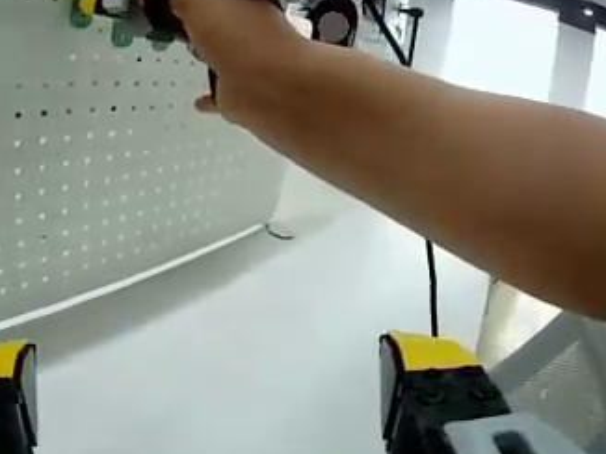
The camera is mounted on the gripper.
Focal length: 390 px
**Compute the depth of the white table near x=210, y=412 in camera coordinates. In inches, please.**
approximately 13.3 inches

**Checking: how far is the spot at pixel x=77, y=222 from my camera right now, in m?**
approximately 0.358 meters

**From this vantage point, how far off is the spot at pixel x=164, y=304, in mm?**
approximately 456 millimeters

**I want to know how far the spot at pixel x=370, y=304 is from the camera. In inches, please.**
approximately 22.8 inches

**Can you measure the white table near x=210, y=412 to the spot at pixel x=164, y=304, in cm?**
approximately 16.8 centimeters

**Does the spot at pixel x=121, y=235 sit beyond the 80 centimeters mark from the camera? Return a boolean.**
false

